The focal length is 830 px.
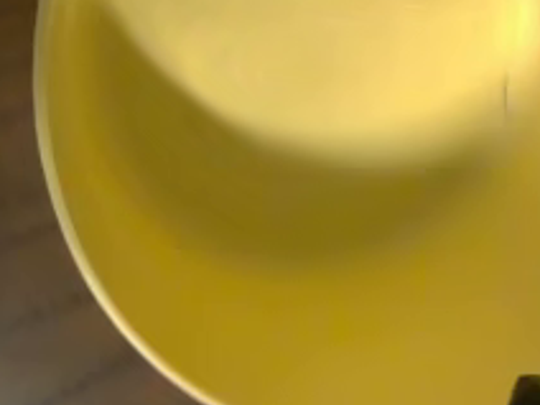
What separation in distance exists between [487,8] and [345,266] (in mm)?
59

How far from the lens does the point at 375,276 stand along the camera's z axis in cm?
17.4

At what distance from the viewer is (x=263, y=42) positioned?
161 mm

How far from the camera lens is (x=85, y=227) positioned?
0.382ft

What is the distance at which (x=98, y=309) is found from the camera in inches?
6.50

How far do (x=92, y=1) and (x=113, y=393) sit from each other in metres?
0.081

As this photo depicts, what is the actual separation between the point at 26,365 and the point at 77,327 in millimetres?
13

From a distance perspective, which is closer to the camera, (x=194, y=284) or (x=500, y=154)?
(x=194, y=284)

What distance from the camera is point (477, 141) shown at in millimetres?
183

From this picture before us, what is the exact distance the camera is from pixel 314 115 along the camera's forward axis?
0.169m

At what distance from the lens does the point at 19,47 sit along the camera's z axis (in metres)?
0.145

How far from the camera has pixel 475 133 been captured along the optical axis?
0.182 m

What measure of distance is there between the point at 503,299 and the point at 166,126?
0.070 m

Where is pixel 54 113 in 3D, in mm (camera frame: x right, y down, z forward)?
(-29, -12, 110)

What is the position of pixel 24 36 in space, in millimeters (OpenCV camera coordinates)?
(-45, -30, 145)

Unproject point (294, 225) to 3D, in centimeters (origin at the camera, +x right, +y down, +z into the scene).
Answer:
(0.4, 0.4, 17.3)

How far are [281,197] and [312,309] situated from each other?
0.023 m

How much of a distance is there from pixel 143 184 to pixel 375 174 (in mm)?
49

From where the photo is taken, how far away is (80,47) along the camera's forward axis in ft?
0.446
